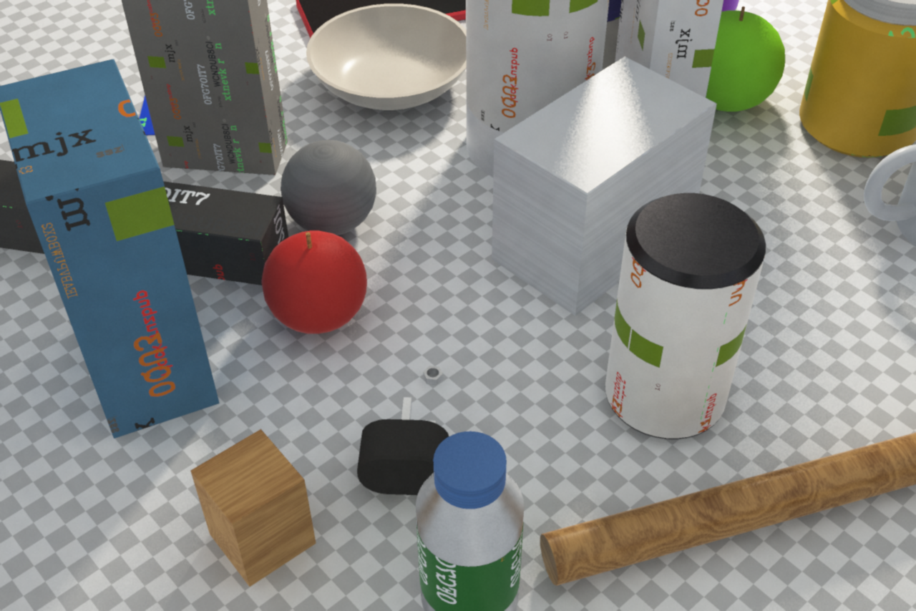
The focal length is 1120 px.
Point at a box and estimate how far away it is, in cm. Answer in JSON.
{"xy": [109, 242], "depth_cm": 51.5}
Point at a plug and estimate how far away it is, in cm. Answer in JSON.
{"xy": [398, 453], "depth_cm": 55.5}
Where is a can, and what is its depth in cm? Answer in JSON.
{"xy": [681, 313], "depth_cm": 52.7}
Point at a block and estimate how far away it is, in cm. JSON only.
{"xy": [255, 506], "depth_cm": 50.8}
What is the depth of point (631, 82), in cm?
66.5
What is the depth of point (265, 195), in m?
0.683
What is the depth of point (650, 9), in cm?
69.5
